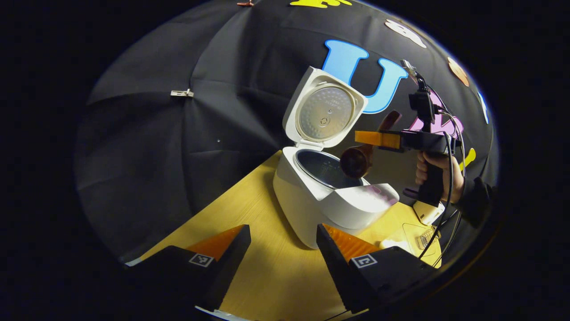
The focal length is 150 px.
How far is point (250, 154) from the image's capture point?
72.0 cm

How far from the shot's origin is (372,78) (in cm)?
35.2

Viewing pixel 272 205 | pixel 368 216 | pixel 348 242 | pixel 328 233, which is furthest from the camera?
pixel 272 205

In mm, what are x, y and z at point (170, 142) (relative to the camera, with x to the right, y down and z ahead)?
(-461, -102, 438)

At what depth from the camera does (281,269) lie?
20.2 centimetres

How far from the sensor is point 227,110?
1.787 ft

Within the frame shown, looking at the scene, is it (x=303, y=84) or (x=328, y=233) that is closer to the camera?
(x=328, y=233)

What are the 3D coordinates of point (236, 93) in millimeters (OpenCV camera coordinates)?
(-205, -347, 519)

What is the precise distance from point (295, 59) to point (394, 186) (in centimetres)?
81.4

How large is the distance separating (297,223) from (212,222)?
0.601 feet

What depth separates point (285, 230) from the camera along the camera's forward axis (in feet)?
0.988

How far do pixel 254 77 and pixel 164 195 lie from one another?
72.6 centimetres

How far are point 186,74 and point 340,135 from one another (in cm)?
65.0

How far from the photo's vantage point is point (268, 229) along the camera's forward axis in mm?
290

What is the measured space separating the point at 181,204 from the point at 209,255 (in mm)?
710

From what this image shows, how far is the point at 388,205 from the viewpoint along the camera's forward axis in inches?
7.93

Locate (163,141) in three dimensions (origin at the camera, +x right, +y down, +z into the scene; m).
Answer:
(-0.477, -0.103, 0.406)

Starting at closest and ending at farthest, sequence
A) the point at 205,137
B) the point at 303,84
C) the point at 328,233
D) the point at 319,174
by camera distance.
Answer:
the point at 328,233 → the point at 303,84 → the point at 319,174 → the point at 205,137

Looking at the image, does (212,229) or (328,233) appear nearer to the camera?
(328,233)

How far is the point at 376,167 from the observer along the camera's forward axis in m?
0.571

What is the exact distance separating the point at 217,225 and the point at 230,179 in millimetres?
513

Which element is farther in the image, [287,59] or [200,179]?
[200,179]

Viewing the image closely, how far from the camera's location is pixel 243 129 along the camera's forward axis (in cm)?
62.1
